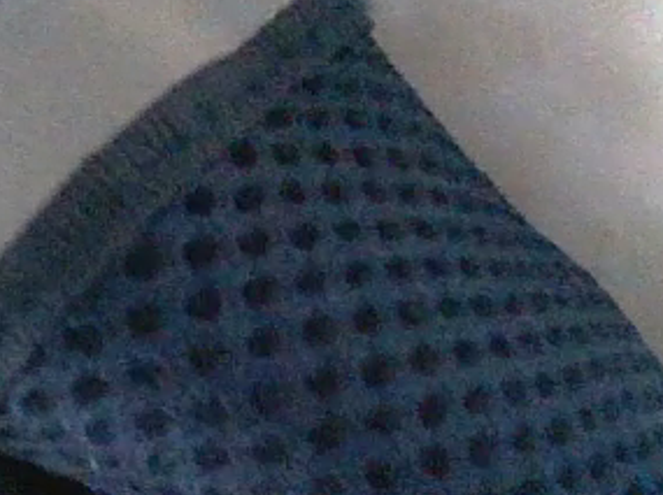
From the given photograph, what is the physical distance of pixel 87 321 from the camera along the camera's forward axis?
6.6cm

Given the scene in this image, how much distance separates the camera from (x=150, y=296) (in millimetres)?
67

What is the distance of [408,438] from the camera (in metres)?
0.069

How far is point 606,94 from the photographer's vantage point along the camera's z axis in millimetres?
90

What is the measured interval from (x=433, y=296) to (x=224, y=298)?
0.017 m

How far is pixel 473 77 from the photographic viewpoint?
0.311 ft

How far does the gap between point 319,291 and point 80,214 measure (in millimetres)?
19

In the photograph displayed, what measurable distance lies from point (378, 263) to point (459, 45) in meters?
0.031

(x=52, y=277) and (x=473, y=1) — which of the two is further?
(x=473, y=1)

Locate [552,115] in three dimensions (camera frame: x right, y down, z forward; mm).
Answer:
(21, -13, 93)

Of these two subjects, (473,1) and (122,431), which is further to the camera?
(473,1)

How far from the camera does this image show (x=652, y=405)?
0.082m

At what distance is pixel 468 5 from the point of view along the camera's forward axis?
0.299ft

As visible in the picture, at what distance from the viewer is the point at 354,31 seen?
8.1cm

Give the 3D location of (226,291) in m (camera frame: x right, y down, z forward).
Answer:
(-0.008, 0.003, 0.068)

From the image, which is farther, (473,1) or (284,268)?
(473,1)
